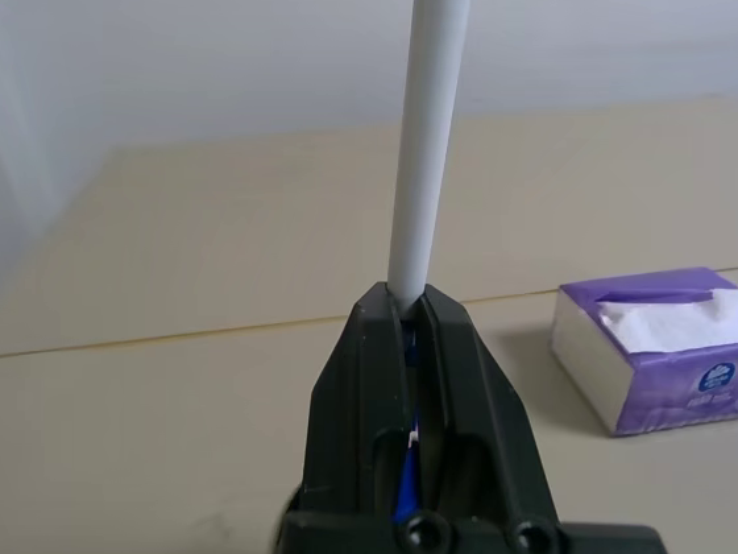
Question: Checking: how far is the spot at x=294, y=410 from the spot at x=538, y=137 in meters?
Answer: Around 0.664 meters.

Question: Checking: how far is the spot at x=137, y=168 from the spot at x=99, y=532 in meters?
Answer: Around 0.635 meters.

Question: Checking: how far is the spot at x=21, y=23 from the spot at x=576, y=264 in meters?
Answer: Around 0.948 meters.

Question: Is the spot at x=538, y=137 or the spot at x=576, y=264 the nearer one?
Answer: Closer: the spot at x=576, y=264

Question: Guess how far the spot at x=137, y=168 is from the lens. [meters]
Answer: That's 0.802 meters.

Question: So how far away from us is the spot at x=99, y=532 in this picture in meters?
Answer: 0.293 meters, roughly.

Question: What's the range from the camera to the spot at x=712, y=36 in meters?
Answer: The depth is 1.052 meters.

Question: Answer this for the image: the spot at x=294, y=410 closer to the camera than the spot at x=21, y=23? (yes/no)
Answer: yes

